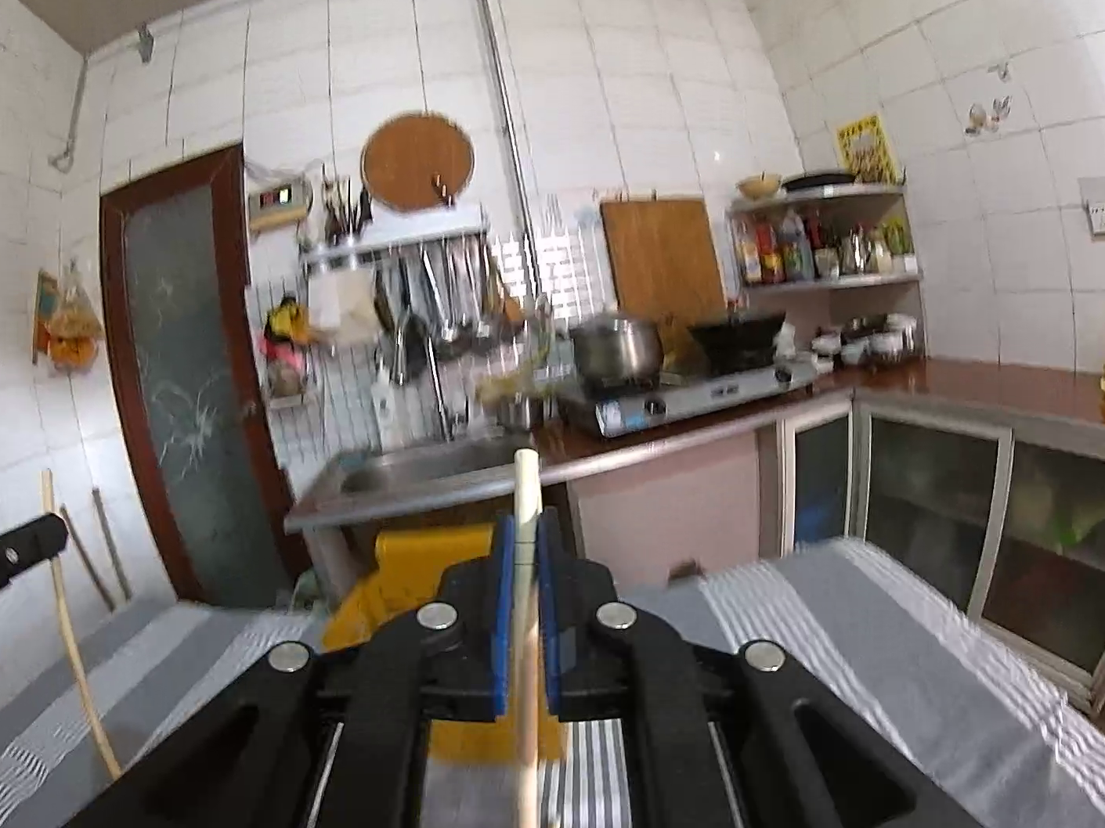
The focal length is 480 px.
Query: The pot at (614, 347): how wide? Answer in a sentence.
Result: The real-world width of the pot at (614, 347) is close to 0.23 m.
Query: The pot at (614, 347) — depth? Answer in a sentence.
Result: The distance between the lens and the pot at (614, 347) is 1.21 m.
